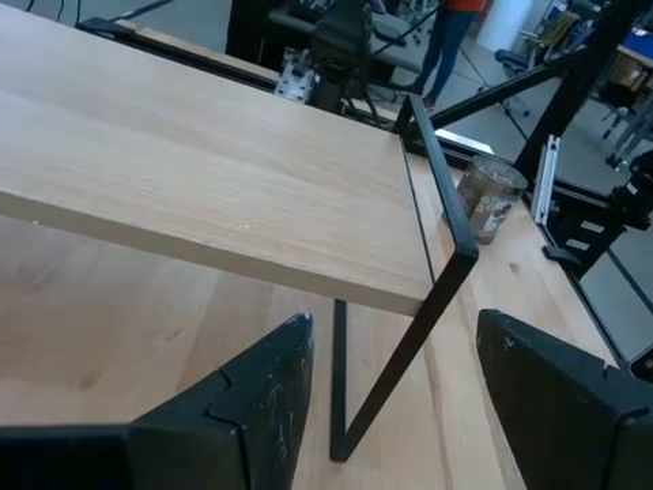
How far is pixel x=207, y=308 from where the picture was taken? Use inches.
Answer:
13.7 inches, roughly.
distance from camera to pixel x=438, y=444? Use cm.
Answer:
I'd estimate 31.2 centimetres.
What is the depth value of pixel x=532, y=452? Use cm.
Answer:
It's 7.8 centimetres away.
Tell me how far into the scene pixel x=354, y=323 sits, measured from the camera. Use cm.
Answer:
Depth: 38.3 centimetres.
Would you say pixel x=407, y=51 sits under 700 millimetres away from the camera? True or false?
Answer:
false
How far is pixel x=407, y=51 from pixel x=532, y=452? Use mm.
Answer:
Around 1117 millimetres.
